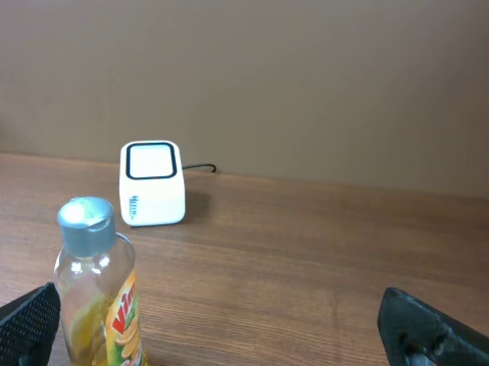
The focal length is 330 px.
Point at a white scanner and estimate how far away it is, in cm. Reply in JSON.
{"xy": [153, 198], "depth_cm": 45.4}
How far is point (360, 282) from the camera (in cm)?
38.0
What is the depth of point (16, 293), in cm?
34.7
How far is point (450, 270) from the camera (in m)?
0.405
